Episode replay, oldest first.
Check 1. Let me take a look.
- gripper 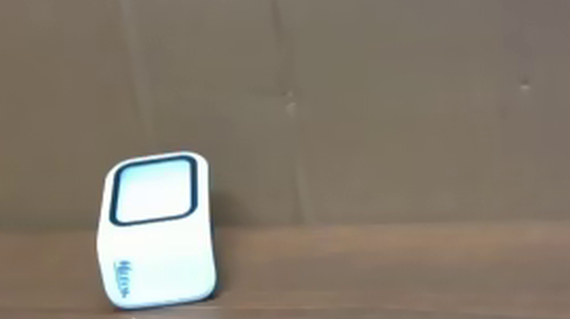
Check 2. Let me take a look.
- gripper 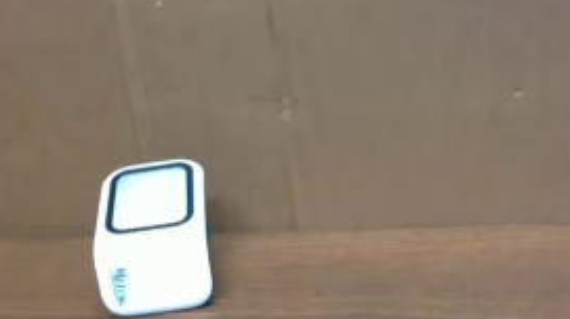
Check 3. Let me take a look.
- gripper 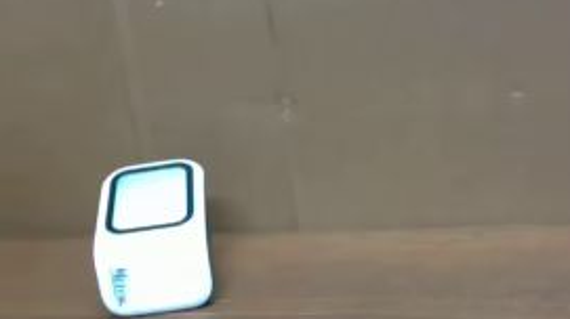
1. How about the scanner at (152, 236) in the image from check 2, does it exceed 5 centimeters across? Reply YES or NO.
YES.
